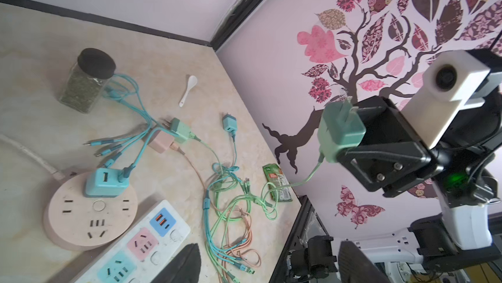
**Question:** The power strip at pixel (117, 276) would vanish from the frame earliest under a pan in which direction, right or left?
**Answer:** right

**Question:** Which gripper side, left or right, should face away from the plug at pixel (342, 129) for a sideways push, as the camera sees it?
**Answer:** left

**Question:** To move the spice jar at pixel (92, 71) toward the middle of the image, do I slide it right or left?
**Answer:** right

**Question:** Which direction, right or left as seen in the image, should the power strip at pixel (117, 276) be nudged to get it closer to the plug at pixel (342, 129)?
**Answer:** right

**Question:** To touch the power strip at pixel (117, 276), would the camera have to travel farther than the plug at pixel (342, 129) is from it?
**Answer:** yes

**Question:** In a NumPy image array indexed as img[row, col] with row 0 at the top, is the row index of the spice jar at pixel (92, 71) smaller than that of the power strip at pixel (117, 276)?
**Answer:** yes

